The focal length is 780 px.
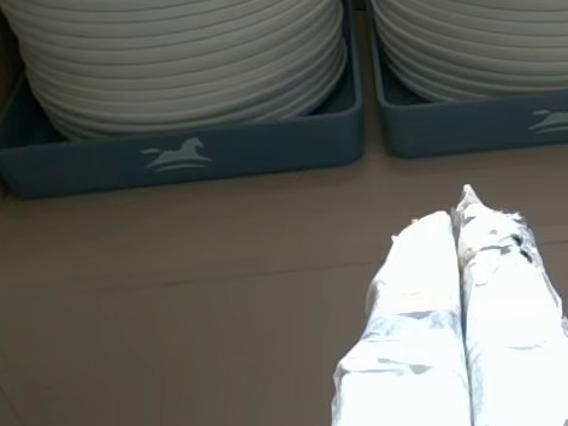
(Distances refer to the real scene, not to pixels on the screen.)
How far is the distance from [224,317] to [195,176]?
0.331ft

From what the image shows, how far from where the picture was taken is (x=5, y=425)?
578mm

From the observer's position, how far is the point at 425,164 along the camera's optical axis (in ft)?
1.701

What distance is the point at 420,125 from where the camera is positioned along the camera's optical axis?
1.670ft

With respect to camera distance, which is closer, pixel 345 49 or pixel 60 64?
pixel 60 64

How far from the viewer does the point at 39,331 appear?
518 millimetres

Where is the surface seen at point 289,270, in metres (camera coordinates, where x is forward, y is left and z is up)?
(0.478, -0.004, -0.036)

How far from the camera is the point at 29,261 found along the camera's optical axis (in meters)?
0.508

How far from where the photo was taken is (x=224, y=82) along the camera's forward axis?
0.516 metres

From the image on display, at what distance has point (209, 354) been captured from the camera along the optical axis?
1.729 ft

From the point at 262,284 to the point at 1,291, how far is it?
0.160 meters

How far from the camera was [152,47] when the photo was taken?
49.7 cm

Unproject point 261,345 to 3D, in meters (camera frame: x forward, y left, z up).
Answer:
(0.521, 0.014, -0.090)

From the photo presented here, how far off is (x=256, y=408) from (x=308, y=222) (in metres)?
0.155

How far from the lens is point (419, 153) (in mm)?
521

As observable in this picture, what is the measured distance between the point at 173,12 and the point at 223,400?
0.263 m

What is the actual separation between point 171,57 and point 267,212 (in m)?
0.112

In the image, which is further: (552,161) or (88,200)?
(88,200)

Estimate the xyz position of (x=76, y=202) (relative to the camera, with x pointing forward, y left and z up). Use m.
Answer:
(0.548, 0.138, 0.006)

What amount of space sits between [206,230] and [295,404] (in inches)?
5.89
